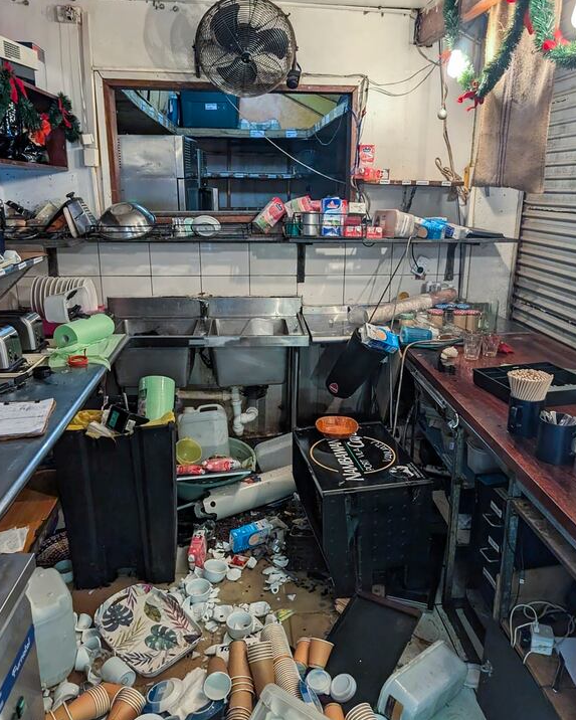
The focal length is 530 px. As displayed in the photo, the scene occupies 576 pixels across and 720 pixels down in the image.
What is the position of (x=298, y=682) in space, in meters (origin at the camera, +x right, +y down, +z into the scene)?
(0.03, 0.97, 1.60)

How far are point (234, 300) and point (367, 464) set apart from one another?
1.40m

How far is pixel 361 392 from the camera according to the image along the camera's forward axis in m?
3.36

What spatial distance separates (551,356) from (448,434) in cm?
68

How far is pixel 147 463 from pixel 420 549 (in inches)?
43.8

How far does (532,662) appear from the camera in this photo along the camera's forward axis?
1.39m

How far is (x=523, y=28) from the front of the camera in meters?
1.86

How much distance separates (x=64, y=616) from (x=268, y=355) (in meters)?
1.58

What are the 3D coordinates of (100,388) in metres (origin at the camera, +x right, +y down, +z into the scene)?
(-0.97, 0.15, 2.75)

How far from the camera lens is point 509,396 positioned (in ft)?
6.07

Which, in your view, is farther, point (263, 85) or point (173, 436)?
point (263, 85)

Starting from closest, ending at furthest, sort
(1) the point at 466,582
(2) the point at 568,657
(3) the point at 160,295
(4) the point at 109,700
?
(2) the point at 568,657
(4) the point at 109,700
(1) the point at 466,582
(3) the point at 160,295

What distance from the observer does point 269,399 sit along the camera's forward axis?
10.9ft

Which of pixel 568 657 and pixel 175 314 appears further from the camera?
pixel 175 314

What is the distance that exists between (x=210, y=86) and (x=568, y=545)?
2.73 metres

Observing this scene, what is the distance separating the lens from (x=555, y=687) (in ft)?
4.34

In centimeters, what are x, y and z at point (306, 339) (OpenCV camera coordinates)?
(9, -10, 270)

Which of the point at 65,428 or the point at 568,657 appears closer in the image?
the point at 568,657

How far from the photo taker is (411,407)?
285 centimetres

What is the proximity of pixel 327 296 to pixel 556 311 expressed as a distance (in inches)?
49.0

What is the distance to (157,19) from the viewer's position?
2773 mm

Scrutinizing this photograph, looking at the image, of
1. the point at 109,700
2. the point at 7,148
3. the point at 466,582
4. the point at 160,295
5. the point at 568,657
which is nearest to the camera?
the point at 568,657

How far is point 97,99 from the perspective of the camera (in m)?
2.85
